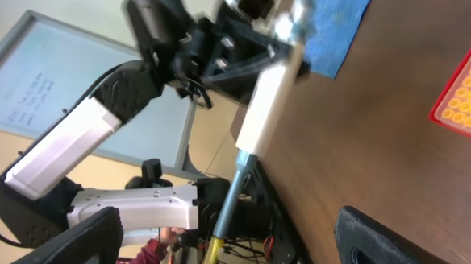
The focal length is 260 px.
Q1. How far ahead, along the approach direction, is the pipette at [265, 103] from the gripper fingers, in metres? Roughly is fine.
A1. Looks like 0.13 m.

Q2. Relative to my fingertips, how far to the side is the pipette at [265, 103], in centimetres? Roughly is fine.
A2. Approximately 3 cm to the right.

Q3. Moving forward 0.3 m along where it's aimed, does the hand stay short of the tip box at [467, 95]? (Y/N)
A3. N

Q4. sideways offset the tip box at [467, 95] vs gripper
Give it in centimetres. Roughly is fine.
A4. Roughly 18 cm to the right for the tip box at [467, 95].

